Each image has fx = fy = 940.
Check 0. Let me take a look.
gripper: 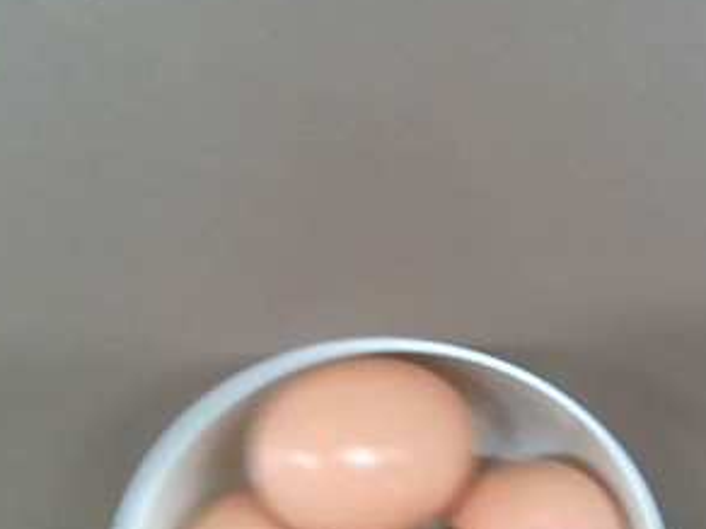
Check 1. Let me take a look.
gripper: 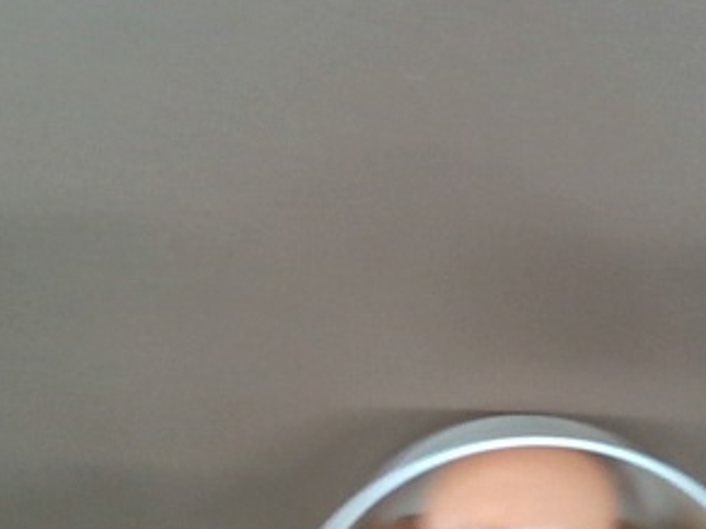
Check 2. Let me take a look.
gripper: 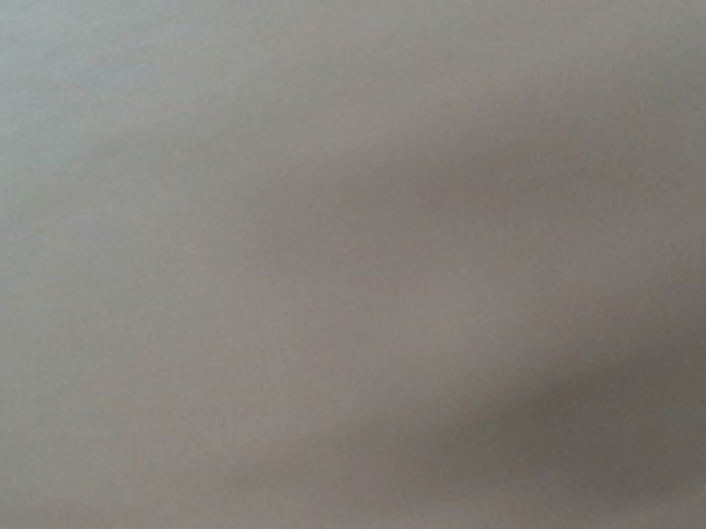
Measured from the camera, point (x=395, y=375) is 0.264 metres away.
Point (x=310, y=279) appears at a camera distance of 0.259 metres.
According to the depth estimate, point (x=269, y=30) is 0.247 metres from the camera.
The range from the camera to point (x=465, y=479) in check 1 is 0.210 metres.
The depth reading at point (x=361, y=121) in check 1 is 0.233 metres.
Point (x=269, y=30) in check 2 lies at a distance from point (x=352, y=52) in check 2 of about 0.021 metres.
